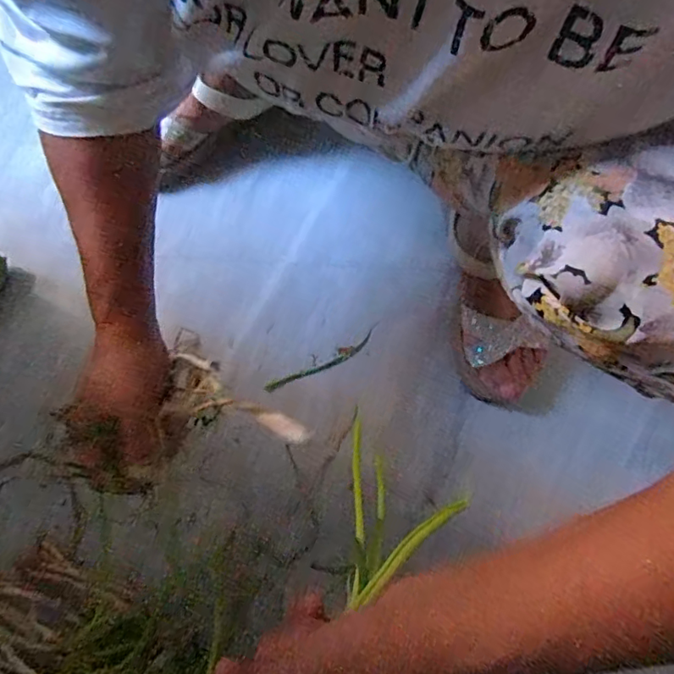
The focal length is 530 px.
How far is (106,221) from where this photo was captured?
366mm

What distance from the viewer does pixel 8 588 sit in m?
0.515

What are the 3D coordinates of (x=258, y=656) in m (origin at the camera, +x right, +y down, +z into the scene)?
(-0.073, 0.298, 0.498)

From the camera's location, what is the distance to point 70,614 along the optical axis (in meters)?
0.502

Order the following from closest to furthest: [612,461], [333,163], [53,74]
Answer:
[53,74] → [612,461] → [333,163]

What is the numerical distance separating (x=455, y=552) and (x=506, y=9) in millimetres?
493

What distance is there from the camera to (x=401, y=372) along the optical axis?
57.7cm

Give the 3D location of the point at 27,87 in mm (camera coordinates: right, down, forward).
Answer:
(-197, -158, 339)

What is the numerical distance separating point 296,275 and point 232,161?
0.153 m

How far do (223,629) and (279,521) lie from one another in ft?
0.357

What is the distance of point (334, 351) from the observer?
0.586 m

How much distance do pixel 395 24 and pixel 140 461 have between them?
1.004 ft

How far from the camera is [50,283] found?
60.5 centimetres

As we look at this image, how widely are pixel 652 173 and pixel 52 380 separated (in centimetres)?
59.3

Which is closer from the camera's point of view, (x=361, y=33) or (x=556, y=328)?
(x=361, y=33)

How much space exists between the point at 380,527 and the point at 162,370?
274mm

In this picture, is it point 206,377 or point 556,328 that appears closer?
point 556,328

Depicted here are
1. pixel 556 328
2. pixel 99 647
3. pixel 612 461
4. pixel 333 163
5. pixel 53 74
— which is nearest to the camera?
pixel 556 328

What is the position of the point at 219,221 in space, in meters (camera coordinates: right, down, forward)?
(-0.134, -0.132, 0.612)

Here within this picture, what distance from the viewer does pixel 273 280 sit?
0.608 metres

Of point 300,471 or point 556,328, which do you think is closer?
point 556,328

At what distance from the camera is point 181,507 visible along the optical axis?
0.545 m

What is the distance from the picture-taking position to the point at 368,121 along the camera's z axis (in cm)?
24.9
